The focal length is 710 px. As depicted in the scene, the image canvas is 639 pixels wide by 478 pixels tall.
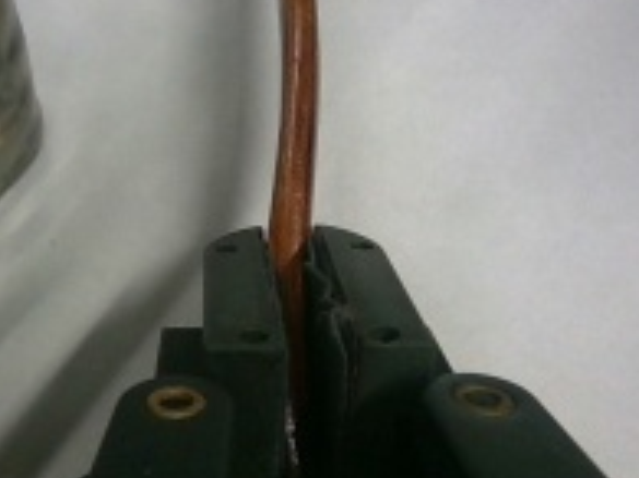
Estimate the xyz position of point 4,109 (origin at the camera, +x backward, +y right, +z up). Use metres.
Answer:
(-0.098, -0.045, 0.019)

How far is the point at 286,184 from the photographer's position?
0.099m

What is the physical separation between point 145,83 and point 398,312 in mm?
74

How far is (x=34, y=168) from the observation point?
0.120 meters

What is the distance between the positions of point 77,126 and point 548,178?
90 mm

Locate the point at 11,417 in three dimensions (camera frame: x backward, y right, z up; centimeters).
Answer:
(-10.5, -4.8, -2.8)

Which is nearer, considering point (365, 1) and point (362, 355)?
point (362, 355)

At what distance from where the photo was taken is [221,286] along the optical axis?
86 mm

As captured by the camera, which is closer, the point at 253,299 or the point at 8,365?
the point at 253,299

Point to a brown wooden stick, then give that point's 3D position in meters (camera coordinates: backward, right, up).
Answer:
[296,119], at (-0.102, -0.004, 0.017)

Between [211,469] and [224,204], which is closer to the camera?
[211,469]

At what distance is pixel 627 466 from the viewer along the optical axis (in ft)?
0.417

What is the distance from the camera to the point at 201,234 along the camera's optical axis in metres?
0.124

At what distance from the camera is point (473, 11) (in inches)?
6.07

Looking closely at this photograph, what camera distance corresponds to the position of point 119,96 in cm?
12.9

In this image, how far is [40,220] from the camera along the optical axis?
0.117 meters
